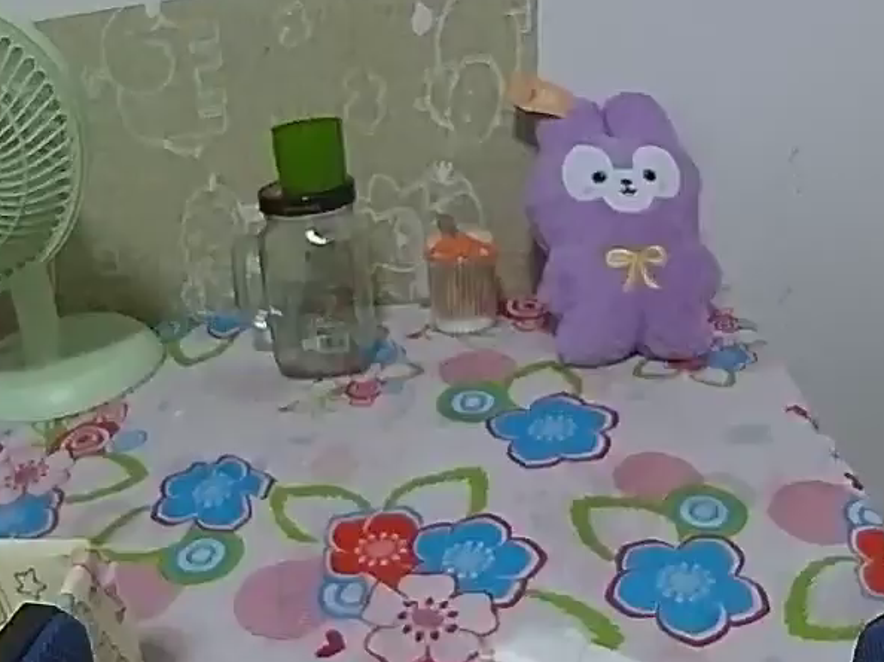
### Which side of the image should the purple plush bunny move toward to become horizontally centred?
[a] right [b] left
b

### Does the purple plush bunny exceed the width that fits between gripper fingers opened to 9 cm?
[a] No [b] Yes
b

